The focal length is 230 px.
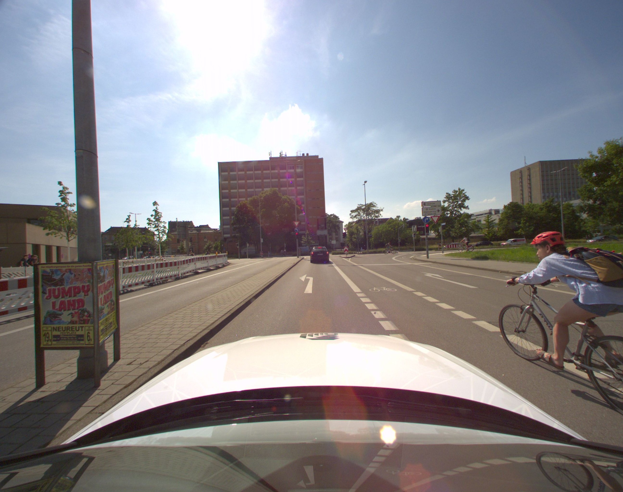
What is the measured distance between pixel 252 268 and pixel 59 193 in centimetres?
1187

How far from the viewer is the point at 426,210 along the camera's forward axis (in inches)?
835

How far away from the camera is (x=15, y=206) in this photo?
82.9ft

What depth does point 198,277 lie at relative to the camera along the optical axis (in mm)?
13611

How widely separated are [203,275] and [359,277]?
9.82 meters

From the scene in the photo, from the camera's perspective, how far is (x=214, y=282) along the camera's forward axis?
35.6ft

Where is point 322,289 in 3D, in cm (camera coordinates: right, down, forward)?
(24, 153, 795)

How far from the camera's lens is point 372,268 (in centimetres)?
1474

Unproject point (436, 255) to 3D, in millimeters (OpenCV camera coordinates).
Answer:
(12950, 1104, 24978)

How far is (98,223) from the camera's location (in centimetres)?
270

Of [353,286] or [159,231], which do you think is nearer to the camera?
[353,286]

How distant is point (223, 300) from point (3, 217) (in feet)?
119

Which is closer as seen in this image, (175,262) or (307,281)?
(307,281)

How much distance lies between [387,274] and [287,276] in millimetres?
5076

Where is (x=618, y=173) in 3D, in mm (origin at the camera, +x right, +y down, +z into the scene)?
(25478, -5957, 19646)

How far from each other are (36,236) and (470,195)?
7549 cm

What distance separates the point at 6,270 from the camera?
16.9 m

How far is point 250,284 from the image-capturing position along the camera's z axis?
28.0ft

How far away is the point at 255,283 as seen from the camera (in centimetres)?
888

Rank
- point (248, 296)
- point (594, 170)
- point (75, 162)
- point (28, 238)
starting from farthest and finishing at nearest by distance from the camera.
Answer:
point (594, 170), point (28, 238), point (248, 296), point (75, 162)

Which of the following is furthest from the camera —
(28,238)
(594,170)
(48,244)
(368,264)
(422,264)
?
(48,244)

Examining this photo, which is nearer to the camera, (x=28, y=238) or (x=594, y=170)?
(x=28, y=238)

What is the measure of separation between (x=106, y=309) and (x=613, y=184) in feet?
119
